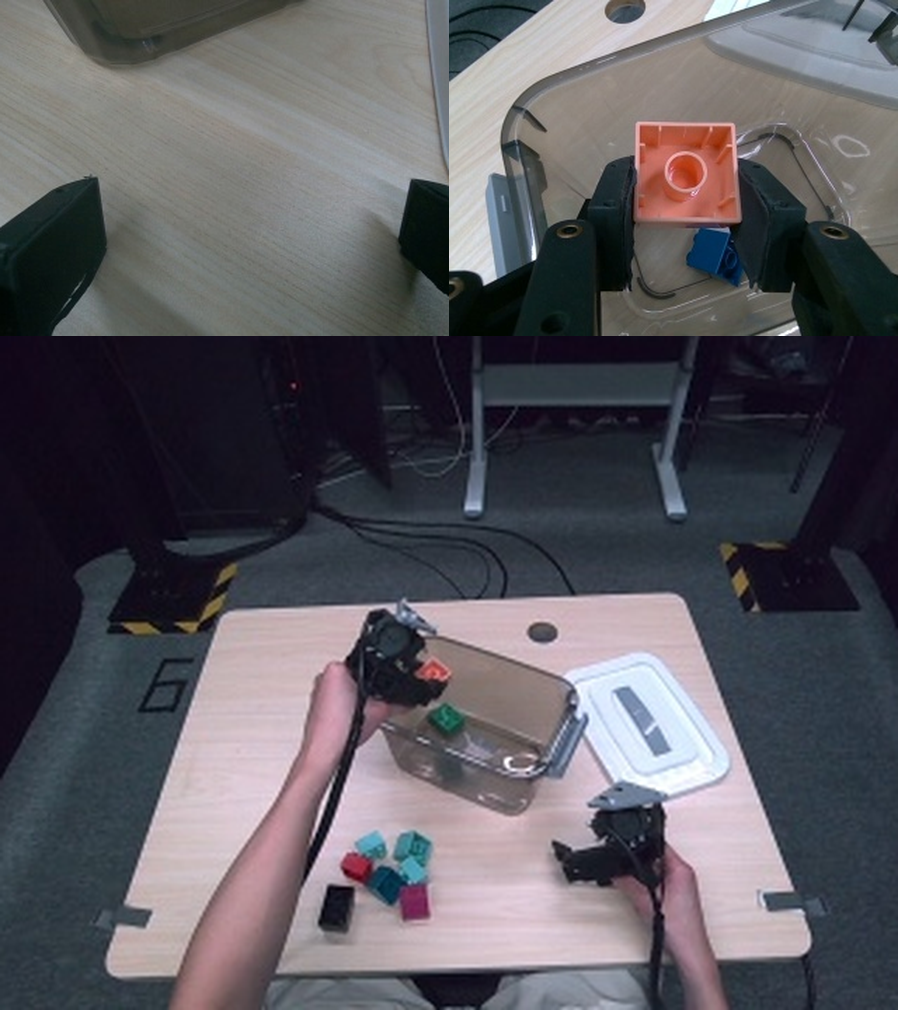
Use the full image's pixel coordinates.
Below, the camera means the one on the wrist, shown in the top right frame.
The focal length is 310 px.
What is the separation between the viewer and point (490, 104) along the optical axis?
32.1 centimetres

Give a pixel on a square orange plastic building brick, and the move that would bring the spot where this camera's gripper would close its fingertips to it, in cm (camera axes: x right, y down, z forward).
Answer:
(686, 172), offset (0.2, -0.6, 0.0)

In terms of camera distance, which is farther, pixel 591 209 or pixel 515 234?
pixel 515 234

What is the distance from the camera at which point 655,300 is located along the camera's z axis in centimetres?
24.2

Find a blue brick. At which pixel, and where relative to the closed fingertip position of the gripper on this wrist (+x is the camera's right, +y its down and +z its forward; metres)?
(716, 253), offset (0.028, 0.056, 0.112)

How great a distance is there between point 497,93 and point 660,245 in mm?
247

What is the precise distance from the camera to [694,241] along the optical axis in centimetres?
25.7

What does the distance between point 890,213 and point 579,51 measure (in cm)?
34.9

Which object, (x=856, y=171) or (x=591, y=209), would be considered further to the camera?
(x=856, y=171)

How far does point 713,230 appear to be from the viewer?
23.7 centimetres

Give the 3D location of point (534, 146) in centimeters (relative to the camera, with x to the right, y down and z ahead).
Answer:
(-8.0, -1.2, 17.0)

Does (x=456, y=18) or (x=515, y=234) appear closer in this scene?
(x=515, y=234)

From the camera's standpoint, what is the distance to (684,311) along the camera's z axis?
24.0cm

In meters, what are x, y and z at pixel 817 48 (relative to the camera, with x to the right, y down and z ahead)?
(0.103, -0.086, 0.223)

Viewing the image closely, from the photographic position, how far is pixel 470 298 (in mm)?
53

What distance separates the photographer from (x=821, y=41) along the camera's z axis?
0.708 feet

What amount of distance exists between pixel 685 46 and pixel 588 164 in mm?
120

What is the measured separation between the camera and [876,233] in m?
0.260

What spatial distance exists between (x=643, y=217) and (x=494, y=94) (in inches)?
12.42
